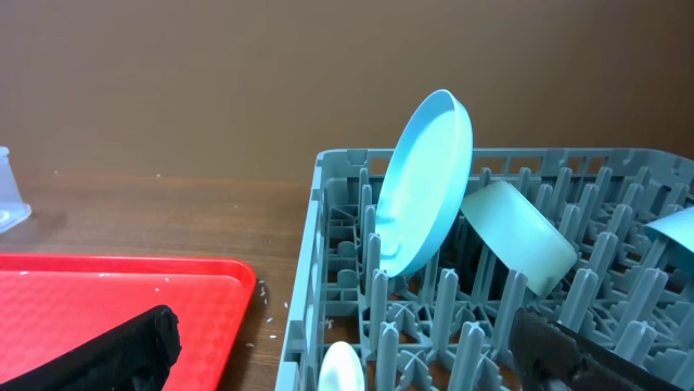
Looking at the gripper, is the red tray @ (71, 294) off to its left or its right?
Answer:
Left.
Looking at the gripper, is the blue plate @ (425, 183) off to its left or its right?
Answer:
Right.
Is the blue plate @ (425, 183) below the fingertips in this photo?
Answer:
No.
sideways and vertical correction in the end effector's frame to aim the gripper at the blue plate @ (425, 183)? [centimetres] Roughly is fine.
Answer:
8cm right / 7cm down.
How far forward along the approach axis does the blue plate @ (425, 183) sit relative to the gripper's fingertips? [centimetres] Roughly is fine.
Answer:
26cm.
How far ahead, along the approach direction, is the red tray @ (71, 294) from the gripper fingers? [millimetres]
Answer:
221mm.
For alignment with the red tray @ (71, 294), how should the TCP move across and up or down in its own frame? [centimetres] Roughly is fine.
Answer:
29cm left / 18cm down.
